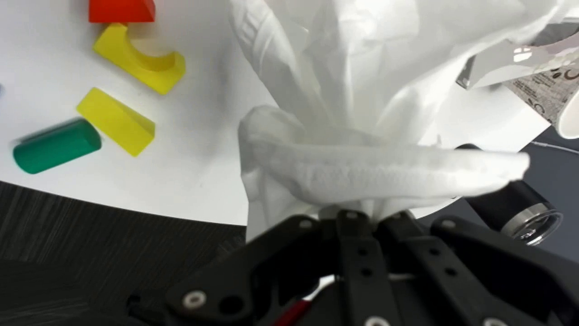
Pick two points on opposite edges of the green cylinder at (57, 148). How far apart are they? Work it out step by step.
Physical span ≈ 3.3 cm
Edge pixels: (49, 128), (63, 163)
Span in pixels = √((63 - 49)² + (163 - 128)²) = 38 px
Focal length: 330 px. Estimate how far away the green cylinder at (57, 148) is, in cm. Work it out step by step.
Depth = focal length · physical span / span in pixels = 330 · 3.3 / 38 = 28.7 cm
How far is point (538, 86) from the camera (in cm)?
34.7
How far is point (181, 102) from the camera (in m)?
0.317
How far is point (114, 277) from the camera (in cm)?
165.2
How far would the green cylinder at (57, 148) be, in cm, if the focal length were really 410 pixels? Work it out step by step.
Depth = focal length · physical span / span in pixels = 410 · 3.3 / 38 = 35.6 cm
